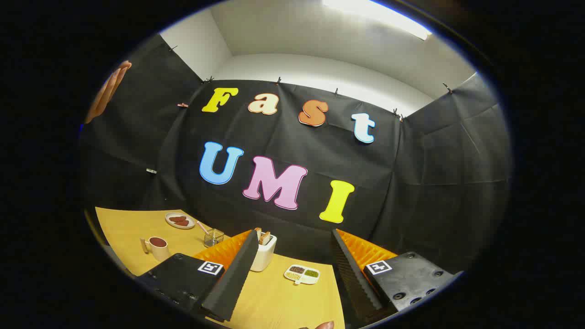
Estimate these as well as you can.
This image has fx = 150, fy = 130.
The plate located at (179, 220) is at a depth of 66.9 cm.
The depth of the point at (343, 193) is 87.1 cm.
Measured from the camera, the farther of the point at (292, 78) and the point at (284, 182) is the point at (292, 78).
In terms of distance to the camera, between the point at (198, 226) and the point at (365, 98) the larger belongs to the point at (365, 98).
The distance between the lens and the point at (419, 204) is 63.9 cm.
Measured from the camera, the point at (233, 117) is 98.9 cm away.
